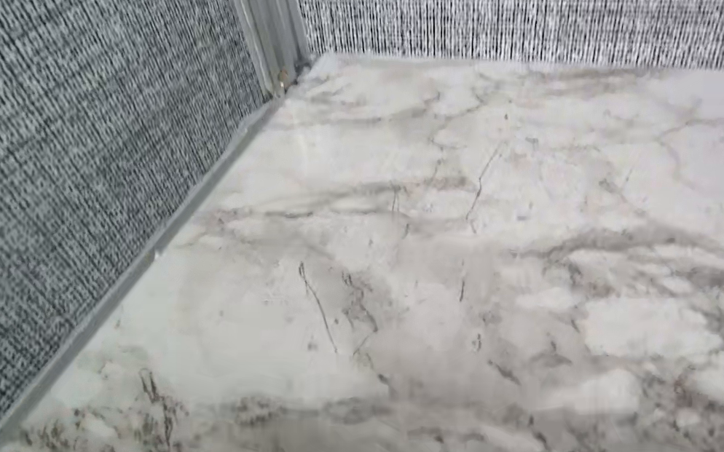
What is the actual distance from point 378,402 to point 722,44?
0.39 metres

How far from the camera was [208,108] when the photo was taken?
447 millimetres

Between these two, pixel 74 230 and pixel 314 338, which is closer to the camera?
pixel 314 338

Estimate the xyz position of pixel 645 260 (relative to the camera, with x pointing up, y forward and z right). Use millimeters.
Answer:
(-17, 235, 146)

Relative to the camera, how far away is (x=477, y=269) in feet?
0.82

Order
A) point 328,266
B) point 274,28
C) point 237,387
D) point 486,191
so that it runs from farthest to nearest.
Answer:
1. point 274,28
2. point 486,191
3. point 328,266
4. point 237,387

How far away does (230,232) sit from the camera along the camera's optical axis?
305mm

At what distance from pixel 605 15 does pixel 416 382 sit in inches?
13.58

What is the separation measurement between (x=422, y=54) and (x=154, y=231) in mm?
277

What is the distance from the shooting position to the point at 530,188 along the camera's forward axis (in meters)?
0.29

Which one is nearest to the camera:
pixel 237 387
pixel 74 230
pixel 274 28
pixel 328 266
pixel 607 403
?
pixel 607 403

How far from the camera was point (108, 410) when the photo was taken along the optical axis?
0.23 meters

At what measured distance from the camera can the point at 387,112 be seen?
0.37 metres

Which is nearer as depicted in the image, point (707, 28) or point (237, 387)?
point (237, 387)

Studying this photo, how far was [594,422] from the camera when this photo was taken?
18.5 centimetres

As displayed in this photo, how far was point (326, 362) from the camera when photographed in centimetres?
22.8

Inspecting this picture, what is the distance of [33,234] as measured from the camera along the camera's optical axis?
0.31m

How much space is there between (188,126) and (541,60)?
0.31 m

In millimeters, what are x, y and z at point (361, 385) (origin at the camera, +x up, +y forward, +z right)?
(-67, 217, 1)

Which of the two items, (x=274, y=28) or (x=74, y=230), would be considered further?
(x=274, y=28)

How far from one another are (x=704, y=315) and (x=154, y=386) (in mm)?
256

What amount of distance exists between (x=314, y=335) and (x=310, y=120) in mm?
189

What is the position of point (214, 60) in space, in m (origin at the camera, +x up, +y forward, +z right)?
(0.134, 0.447, -0.124)
